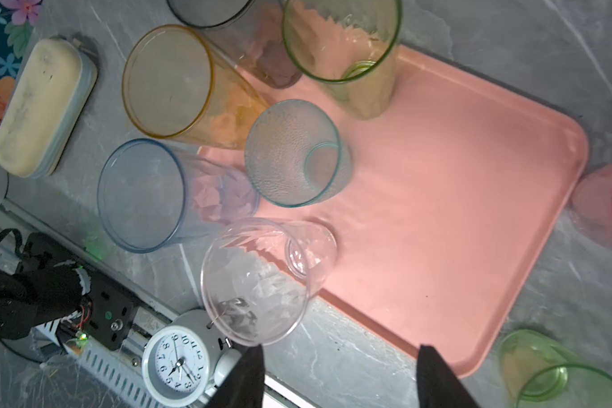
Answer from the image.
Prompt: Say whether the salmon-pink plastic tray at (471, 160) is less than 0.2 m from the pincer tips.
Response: Nope.

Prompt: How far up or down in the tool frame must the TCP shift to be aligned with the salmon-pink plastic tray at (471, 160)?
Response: Down by 0.023 m.

